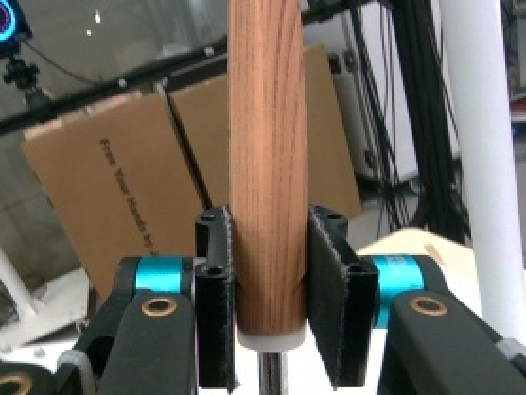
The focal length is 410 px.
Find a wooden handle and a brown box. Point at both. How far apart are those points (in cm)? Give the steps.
Wooden handle: pixel (265, 36), depth ≈ 8.8 cm
Brown box: pixel (106, 161), depth ≈ 181.3 cm
Offset in the image plane ≈ 58.6 cm
Depth offset = 181.3 - 8.8 = 172.5 cm
Total distance = √(offset in the image plane² + depth offset²) = √(58.6² + 172.5²) = 182.2 cm
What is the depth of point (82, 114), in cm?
183.1
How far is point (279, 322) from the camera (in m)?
0.095
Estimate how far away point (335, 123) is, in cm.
203.0
